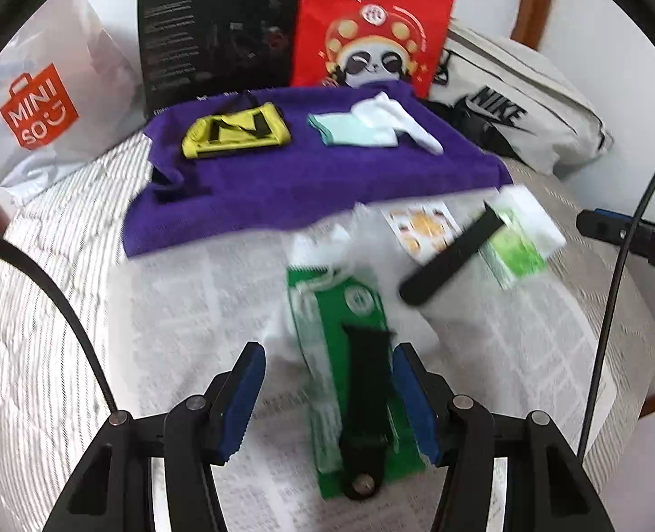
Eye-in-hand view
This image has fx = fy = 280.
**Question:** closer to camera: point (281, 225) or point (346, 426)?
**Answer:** Point (346, 426), by the look of it.

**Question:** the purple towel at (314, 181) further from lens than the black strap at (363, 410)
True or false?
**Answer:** True.

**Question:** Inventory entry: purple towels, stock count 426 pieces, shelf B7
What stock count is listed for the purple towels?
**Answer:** The listed stock count is 426 pieces.

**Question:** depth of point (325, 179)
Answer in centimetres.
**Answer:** Somewhere near 18.6 cm.

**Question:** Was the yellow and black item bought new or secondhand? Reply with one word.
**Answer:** Unknown

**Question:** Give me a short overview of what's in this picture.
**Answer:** Two black grippers with blue pads reach in from the bottom over a light, textured cloth surface with sheets of newsprint on it. Green packaging, long black pieces and other small packets lie on the paper, with a purple towel behind them holding a yellow and black item and a folded pale cloth. Bags and packages, one of them red with a cartoon panda in a mushroom cap, stand along the back.

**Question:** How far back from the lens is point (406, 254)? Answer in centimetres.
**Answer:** Roughly 18.3 cm.

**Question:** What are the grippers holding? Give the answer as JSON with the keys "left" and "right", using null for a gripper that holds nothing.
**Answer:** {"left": null, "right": null}

